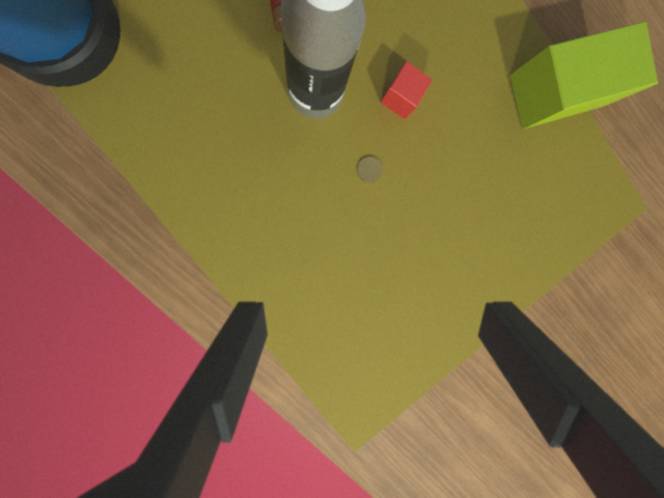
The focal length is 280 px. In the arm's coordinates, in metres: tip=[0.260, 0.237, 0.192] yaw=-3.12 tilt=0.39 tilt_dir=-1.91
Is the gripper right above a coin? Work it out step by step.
Coin: at (369, 169)
Going straight down, the gripper lands at: (326, 266)
Error right in the image ≈ 0.038 m
Error up in the image ≈ 0.081 m
Image right, in the arm's axes = (cos(yaw), sin(yaw)) = (cos(-3.12), sin(-3.12)) = (-1.000, -0.022)
Image up, in the arm's axes = (-sin(yaw), cos(yaw)) = (0.022, -1.000)
Move = error right × image right + error up × image up = 0.038 × (-1.000, -0.022) + 0.081 × (0.022, -1.000) = (-0.036, -0.082) m
New position = tip + move = (0.260, 0.237) + (-0.036, -0.082) = (0.224, 0.155) m
Distance to move = √((-0.036)² + (-0.082)²) = 0.090 m
Lined up (within 0.02 m)? 0.090 ≥ 0.02, so no
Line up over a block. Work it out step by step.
Block: at (407, 90)
Going straight down, the gripper lands at: (326, 266)
Error right in the image ≈ 0.061 m
Error up in the image ≈ 0.136 m
Image right, in the arm's axes = (cos(yaw), sin(yaw)) = (cos(-3.12), sin(-3.12)) = (-1.000, -0.022)
Image up, in the arm's axes = (-sin(yaw), cos(yaw)) = (0.022, -1.000)
Move = error right × image right + error up × image up = 0.061 × (-1.000, -0.022) + 0.136 × (0.022, -1.000) = (-0.058, -0.137) m
New position = tip + move = (0.260, 0.237) + (-0.058, -0.137) = (0.202, 0.100) m
Distance to move = √((-0.058)² + (-0.137)²) = 0.149 m
Lined up before the move (within 0.02 m)? 0.149 ≥ 0.02, so no
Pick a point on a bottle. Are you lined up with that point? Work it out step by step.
Bottle: at (320, 51)
Going straight down, the gripper lands at: (326, 266)
Error right in the image ≈ -0.010 m
Error up in the image ≈ 0.124 m
Image right, in the arm's axes = (cos(yaw), sin(yaw)) = (cos(-3.12), sin(-3.12)) = (-1.000, -0.022)
Image up, in the arm's axes = (-sin(yaw), cos(yaw)) = (0.022, -1.000)
Move = error right × image right + error up × image up = -0.010 × (-1.000, -0.022) + 0.124 × (0.022, -1.000) = (0.013, -0.124) m
New position = tip + move = (0.260, 0.237) + (0.013, -0.124) = (0.273, 0.113) m
Distance to move = √(0.013² + (-0.124)²) = 0.125 m
Lined up (within 0.02 m)? 0.125 ≥ 0.02, so no
